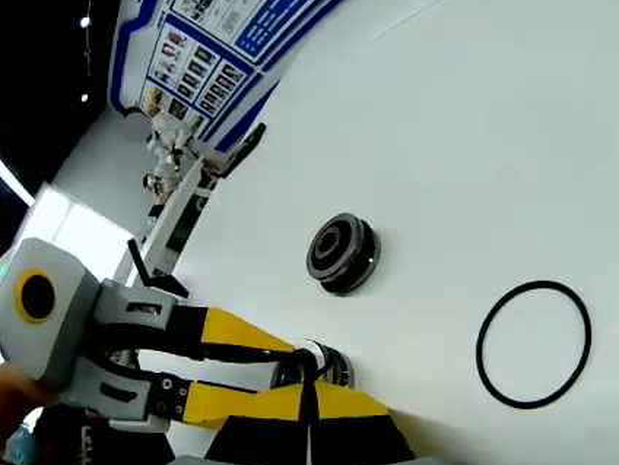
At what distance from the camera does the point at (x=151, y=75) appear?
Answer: 113.4 inches
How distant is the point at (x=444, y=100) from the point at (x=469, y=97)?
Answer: 0.9 inches
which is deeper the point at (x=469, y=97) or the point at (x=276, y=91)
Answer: the point at (x=276, y=91)
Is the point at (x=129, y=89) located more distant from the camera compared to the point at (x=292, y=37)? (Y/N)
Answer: Y
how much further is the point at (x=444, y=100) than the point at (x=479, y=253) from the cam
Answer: 2.8 inches
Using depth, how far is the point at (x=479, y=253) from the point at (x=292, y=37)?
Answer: 102.3 inches
